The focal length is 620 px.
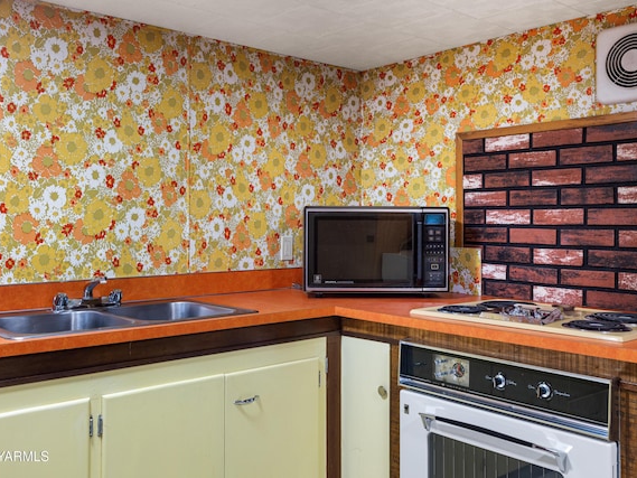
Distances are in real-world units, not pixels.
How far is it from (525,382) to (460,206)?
112cm

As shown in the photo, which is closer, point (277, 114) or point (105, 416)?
point (105, 416)

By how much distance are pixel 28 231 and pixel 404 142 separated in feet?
5.64

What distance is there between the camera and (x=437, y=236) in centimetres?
254

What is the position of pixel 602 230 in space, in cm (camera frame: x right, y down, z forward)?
(105, -3, 231)

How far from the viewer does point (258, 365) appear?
2.12 m

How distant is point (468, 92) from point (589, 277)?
948mm

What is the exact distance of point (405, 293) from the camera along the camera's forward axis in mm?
2632

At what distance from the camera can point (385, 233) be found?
2.58 metres

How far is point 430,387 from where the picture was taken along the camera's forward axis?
204 cm

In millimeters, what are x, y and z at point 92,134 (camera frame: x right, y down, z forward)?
(-849, -391, 2325)

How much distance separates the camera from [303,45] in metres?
2.73

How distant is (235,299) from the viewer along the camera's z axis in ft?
8.32

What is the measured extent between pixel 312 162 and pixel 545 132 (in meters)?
1.10

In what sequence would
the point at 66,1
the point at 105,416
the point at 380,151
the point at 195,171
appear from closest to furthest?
the point at 105,416 < the point at 66,1 < the point at 195,171 < the point at 380,151

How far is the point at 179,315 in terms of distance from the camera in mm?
2452

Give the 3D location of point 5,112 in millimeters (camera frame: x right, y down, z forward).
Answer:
(-1077, -435, 2122)

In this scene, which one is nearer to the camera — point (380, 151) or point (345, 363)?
point (345, 363)

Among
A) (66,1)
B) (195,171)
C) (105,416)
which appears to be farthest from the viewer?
(195,171)

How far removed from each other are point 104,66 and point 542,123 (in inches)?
67.5

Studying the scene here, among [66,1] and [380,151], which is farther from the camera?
[380,151]

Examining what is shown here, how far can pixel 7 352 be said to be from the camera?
5.14ft

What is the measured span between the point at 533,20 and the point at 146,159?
161 cm
